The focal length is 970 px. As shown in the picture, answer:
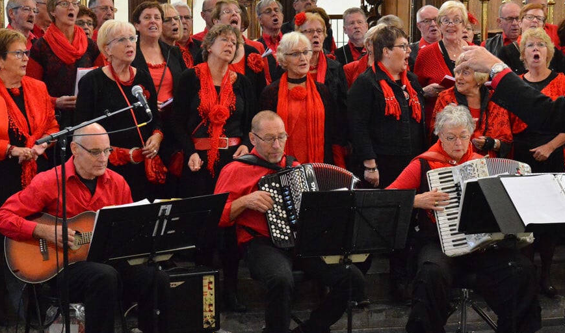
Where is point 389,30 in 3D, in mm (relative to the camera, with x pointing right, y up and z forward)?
(696, 889, 6265)

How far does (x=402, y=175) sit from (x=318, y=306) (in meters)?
0.91

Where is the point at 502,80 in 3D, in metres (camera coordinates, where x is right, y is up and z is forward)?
(0.85, 0.33, 3.70)

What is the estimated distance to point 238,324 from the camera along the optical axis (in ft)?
20.6

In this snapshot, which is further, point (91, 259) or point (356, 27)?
point (356, 27)

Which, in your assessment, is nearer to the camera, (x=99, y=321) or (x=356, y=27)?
(x=99, y=321)

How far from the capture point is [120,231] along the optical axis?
475 centimetres

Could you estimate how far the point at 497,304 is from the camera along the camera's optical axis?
541 cm

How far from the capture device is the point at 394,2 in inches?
573

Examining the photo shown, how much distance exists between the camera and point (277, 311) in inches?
206

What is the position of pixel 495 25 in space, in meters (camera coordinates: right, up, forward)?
(2.62, 1.75, 11.80)

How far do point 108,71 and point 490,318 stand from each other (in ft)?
10.1

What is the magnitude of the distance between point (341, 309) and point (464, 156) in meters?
1.13

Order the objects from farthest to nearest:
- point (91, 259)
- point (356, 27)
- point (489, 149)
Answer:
point (356, 27) → point (489, 149) → point (91, 259)

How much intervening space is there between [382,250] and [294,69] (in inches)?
58.0

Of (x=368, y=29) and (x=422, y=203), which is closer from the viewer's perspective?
(x=422, y=203)

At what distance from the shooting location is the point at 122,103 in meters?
5.88

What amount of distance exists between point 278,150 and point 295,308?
5.21ft

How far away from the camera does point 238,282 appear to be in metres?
6.60

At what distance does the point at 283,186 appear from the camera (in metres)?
5.39

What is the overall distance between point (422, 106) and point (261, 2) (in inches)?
64.5

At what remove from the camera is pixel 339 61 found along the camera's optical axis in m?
7.50

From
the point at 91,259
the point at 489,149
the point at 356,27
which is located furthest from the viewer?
the point at 356,27
